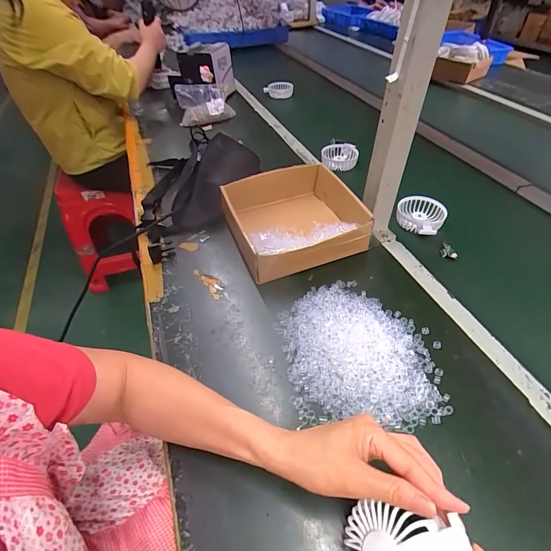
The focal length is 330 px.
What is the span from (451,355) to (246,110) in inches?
38.80

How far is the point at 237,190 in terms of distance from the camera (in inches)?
23.98

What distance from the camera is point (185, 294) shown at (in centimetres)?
51.2

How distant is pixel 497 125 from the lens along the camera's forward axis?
114.3 centimetres

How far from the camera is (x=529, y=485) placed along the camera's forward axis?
12.67 inches

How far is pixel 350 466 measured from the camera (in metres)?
0.261

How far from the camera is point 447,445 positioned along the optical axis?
0.352m

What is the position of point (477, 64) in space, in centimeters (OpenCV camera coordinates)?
(71.4, -74.6, 116.5)

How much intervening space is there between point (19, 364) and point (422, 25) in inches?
21.16

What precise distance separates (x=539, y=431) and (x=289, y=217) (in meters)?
0.498

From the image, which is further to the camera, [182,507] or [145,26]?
[145,26]

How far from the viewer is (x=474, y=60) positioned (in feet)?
3.938

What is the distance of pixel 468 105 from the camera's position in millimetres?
1172

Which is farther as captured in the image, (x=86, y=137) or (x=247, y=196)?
(x=86, y=137)

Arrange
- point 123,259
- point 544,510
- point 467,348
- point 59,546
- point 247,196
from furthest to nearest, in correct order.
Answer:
1. point 123,259
2. point 247,196
3. point 467,348
4. point 544,510
5. point 59,546

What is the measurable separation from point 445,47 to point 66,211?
153.8 centimetres

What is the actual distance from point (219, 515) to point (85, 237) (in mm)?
1222

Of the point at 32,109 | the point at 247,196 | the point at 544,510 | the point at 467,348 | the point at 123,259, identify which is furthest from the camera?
the point at 123,259

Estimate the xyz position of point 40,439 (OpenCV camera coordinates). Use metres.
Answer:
(-0.169, 0.118, 0.238)

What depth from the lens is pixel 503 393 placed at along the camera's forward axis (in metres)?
0.384

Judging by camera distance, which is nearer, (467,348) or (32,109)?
(467,348)

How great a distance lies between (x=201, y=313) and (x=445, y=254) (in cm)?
43.2

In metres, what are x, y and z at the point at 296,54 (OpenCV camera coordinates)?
(0.093, -0.970, 1.448)
